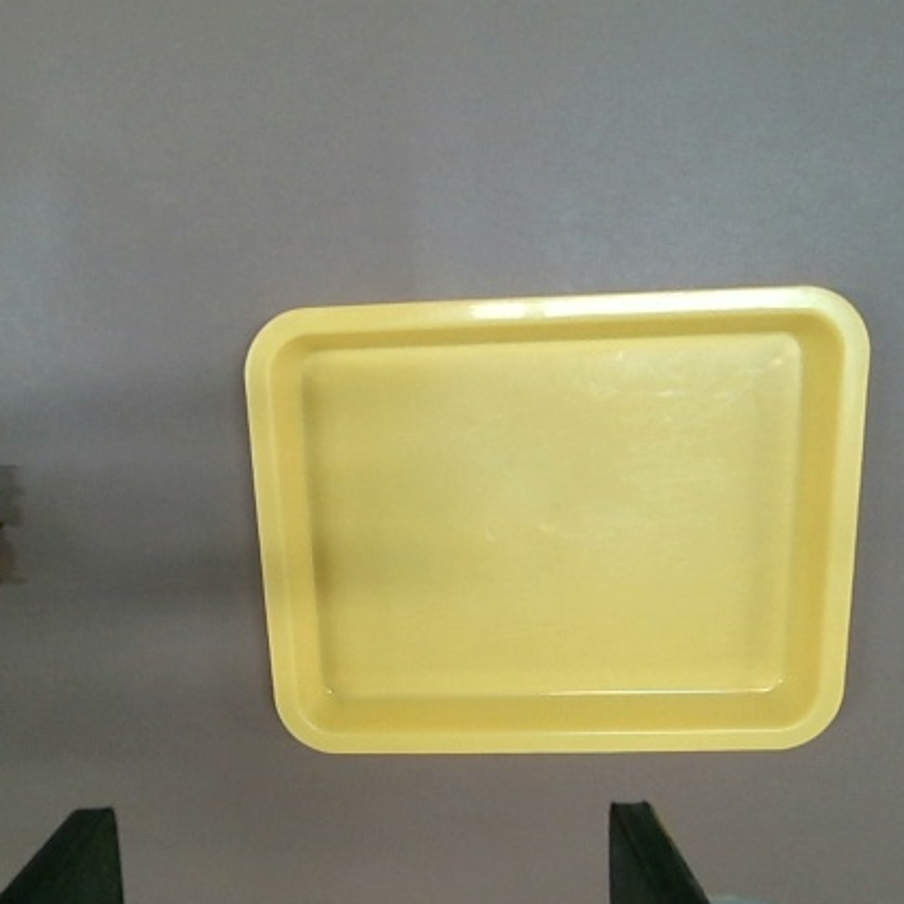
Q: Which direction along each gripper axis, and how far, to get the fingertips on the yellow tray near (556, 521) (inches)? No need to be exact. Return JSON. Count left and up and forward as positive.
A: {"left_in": -4, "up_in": 1, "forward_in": 13}
